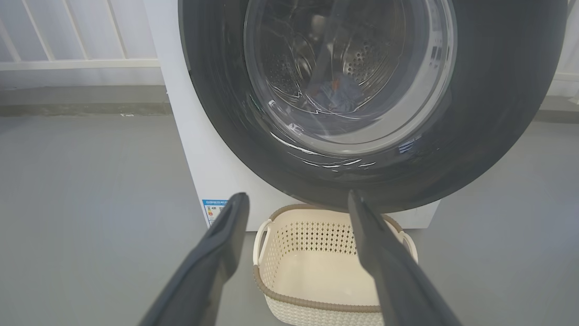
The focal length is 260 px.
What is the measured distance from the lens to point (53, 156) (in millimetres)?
951

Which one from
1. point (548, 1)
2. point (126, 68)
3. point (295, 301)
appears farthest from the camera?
point (126, 68)

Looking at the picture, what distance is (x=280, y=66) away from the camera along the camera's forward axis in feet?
1.445

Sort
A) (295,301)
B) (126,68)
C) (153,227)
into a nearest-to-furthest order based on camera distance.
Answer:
(295,301) < (153,227) < (126,68)

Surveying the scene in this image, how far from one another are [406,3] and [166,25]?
0.367 m

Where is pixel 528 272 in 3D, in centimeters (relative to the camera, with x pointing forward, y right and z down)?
(54.1, 54.7, 25.2)

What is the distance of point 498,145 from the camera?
0.937 ft

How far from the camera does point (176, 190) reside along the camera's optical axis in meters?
0.803

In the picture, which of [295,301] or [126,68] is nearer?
[295,301]

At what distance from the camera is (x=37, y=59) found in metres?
1.073

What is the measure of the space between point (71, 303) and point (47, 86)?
118.7 centimetres

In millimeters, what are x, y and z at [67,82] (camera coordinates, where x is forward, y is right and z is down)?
(1201, -1040, -379)

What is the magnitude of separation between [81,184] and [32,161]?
294 millimetres

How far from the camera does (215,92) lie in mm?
415

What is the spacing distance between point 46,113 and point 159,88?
20.45 inches

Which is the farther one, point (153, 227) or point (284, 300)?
point (153, 227)

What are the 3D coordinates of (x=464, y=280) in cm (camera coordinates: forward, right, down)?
(53.8, 38.3, 25.8)

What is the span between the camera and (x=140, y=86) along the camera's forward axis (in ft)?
4.019

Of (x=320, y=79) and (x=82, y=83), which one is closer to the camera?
(x=320, y=79)

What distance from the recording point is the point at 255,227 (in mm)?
648

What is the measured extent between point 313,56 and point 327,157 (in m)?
0.179

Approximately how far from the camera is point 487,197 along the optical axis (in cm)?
75.5

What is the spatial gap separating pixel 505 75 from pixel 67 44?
4.693 ft
